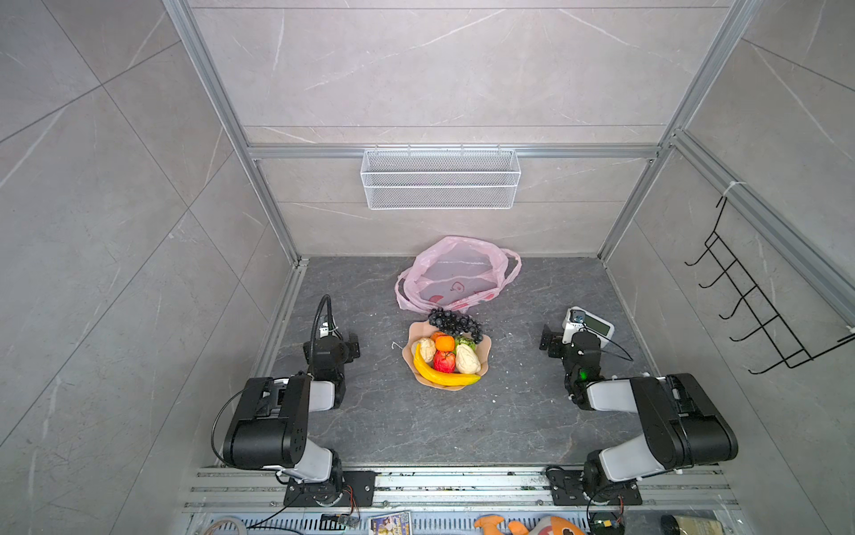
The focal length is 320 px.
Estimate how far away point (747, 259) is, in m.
0.71
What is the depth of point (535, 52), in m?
0.76
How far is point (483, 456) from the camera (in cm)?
79.8
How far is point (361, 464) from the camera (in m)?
0.80
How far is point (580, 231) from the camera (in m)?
1.18
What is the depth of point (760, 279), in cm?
68.5
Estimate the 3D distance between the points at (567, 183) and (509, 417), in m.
0.73
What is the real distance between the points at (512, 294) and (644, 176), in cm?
54.0
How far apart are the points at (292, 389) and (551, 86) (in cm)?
89.4
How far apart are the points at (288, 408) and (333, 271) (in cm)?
77.1
